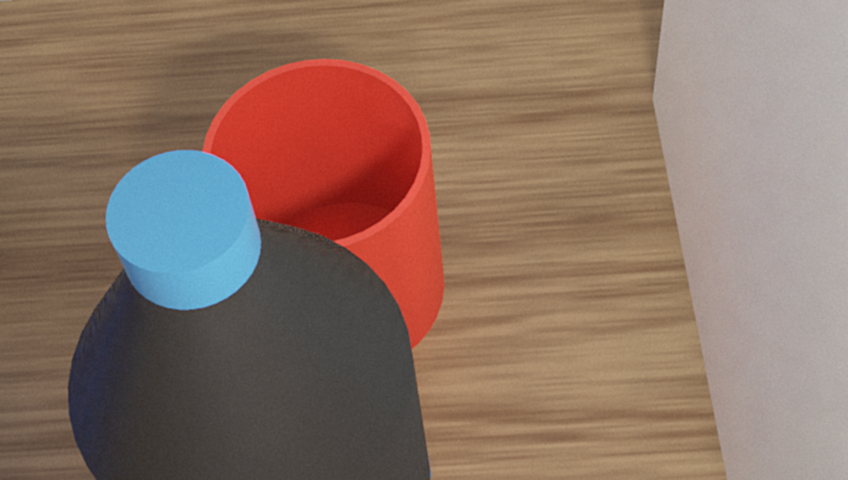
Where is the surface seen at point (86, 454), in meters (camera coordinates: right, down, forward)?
(-0.083, 0.053, 0.369)

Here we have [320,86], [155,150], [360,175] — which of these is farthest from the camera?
[155,150]

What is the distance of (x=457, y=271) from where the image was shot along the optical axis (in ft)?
2.159

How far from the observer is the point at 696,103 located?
58.6 centimetres

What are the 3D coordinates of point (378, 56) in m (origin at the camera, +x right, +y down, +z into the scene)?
(-0.022, -0.088, 0.720)

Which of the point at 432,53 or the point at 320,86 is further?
the point at 432,53

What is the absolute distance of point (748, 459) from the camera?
1.815ft

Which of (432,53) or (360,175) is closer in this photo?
(360,175)

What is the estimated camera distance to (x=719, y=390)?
0.599 metres

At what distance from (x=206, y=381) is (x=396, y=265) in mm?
245

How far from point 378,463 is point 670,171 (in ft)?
1.100

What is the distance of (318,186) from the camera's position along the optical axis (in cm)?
66.0

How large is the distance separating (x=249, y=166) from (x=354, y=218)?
7.1 cm

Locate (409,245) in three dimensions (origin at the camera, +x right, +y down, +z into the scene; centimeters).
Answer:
(-0.6, 0.2, 57.3)

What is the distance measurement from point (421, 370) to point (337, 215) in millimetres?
84

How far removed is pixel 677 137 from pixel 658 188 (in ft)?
0.131

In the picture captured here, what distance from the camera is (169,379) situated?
0.336 metres

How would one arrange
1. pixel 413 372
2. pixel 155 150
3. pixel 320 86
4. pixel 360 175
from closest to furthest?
pixel 413 372 → pixel 320 86 → pixel 360 175 → pixel 155 150

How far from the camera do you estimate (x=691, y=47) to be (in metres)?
0.584

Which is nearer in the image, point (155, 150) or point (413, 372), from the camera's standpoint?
point (413, 372)

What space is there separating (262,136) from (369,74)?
57 millimetres

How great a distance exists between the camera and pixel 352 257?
388mm

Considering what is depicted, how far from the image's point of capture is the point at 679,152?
0.638 m
